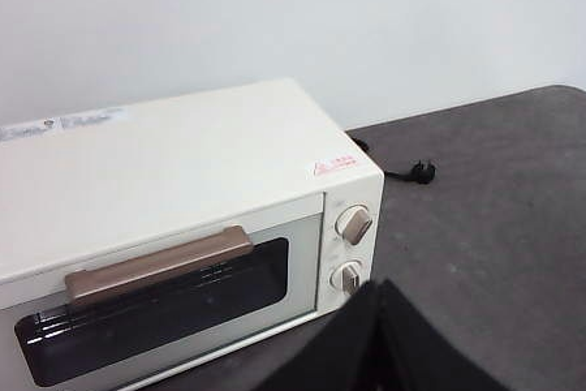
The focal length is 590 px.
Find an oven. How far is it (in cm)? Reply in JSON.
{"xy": [147, 245], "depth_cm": 45.6}
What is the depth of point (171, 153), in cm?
54.6
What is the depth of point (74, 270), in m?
0.436
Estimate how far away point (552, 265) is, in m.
0.776
